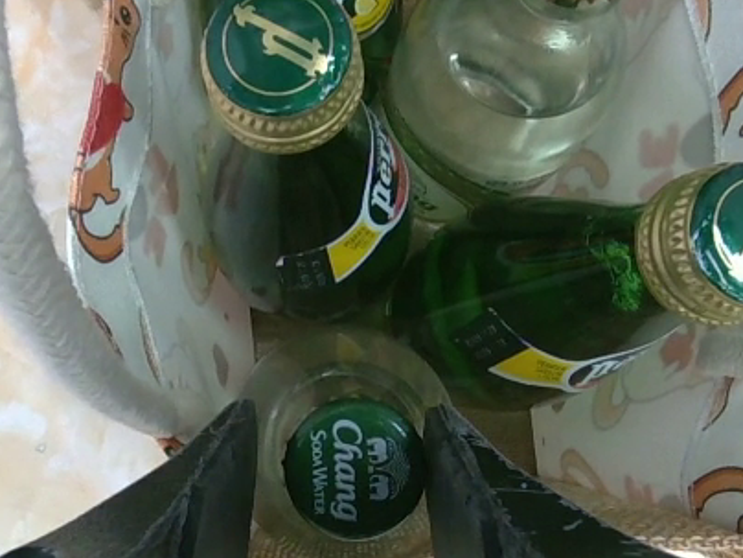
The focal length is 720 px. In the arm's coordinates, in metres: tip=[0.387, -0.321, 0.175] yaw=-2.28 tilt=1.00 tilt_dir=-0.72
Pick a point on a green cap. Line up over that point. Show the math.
Green cap: at (354, 466)
Spot straight below the gripper: (341, 423)
Offset right in the image ≈ 0.003 m
Offset up in the image ≈ -0.008 m
Image right, in the arm's axes = (cos(yaw), sin(yaw)) = (cos(-2.28), sin(-2.28)) = (-0.651, -0.759)
Image up, in the arm's axes = (-sin(yaw), cos(yaw)) = (0.759, -0.651)
Move = offset right * image right + offset up * image up = 0.003 * (-0.651, -0.759) + (-0.008) * (0.759, -0.651) = (-0.008, 0.003) m
New position = tip + move = (0.387, -0.321) + (-0.008, 0.003) = (0.379, -0.318) m
Distance to move = sqrt((-0.008)^2 + 0.003^2) = 0.009 m
Lined up already (within 0.02 m)? 0.009 < 0.02, so yes
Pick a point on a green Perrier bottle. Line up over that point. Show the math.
Green Perrier bottle: at (534, 297)
Spot straight below the gripper: (341, 423)
Offset right in the image ≈ 0.047 m
Offset up in the image ≈ 0.030 m
Image right, in the arm's axes = (cos(yaw), sin(yaw)) = (cos(-2.28), sin(-2.28)) = (-0.651, -0.759)
Image up, in the arm's axes = (-sin(yaw), cos(yaw)) = (0.759, -0.651)
Move = offset right * image right + offset up * image up = 0.047 * (-0.651, -0.759) + 0.030 * (0.759, -0.651) = (-0.008, -0.055) m
New position = tip + move = (0.387, -0.321) + (-0.008, -0.055) = (0.379, -0.376) m
Distance to move = sqrt((-0.008)^2 + (-0.055)^2) = 0.056 m
Lined up already (within 0.02 m)? 0.056 >= 0.02, so no
